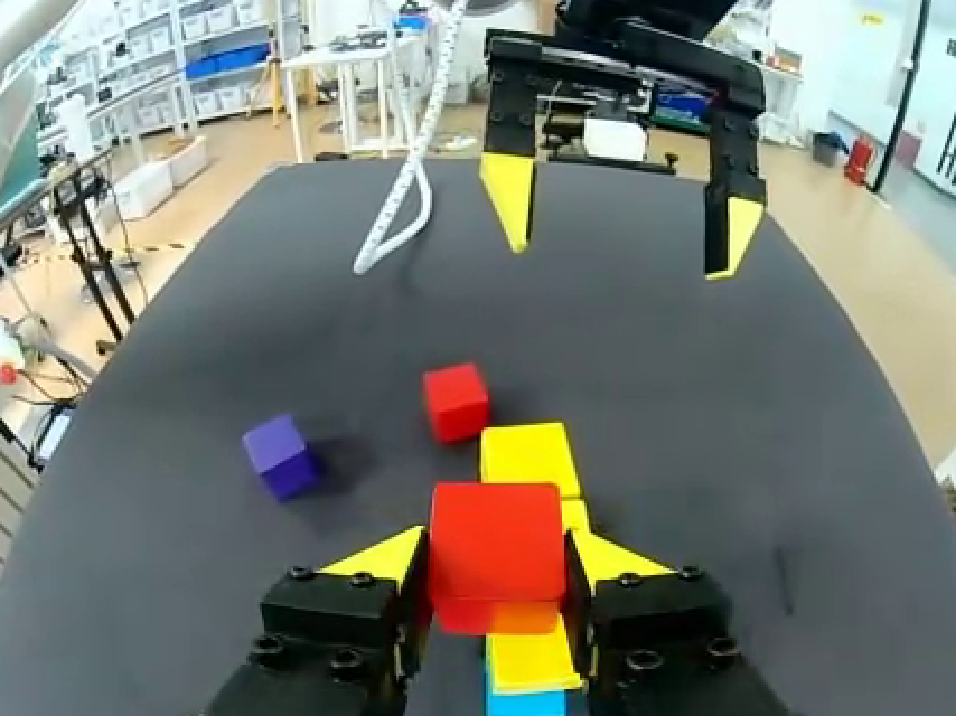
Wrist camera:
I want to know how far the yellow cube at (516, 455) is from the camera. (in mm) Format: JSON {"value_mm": 162}
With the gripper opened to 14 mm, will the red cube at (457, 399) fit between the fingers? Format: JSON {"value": false}
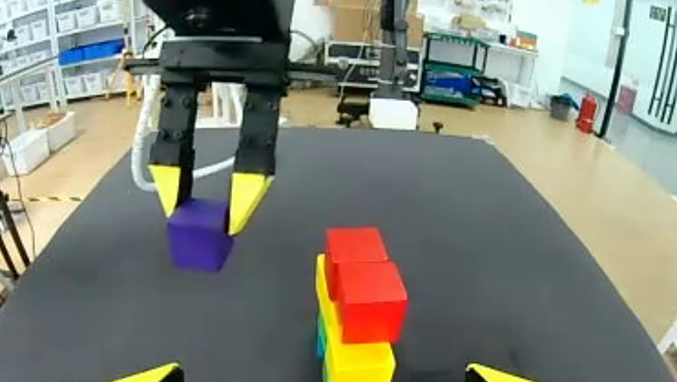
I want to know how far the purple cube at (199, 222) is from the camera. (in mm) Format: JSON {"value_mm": 201}
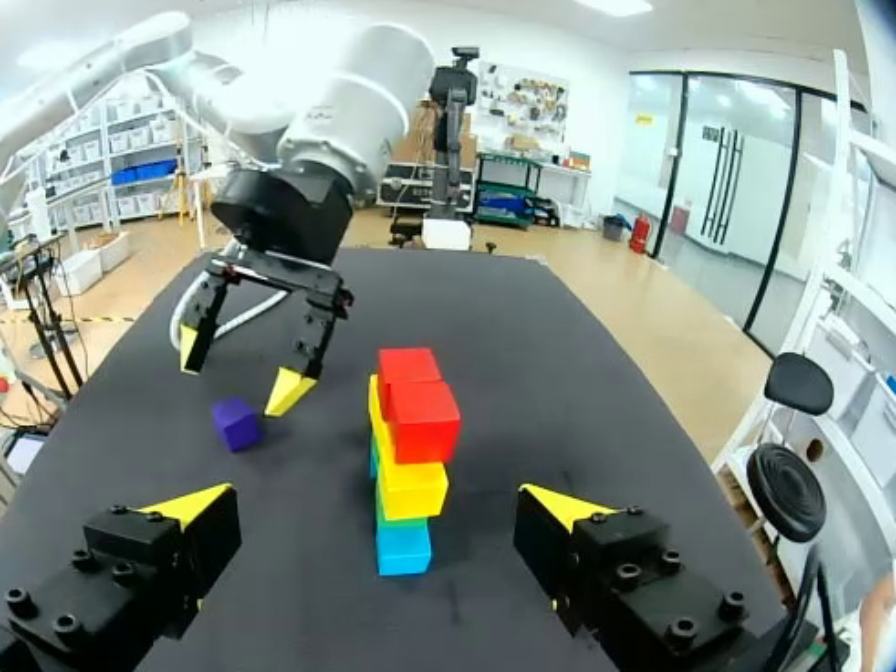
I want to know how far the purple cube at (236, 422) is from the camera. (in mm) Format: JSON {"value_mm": 287}
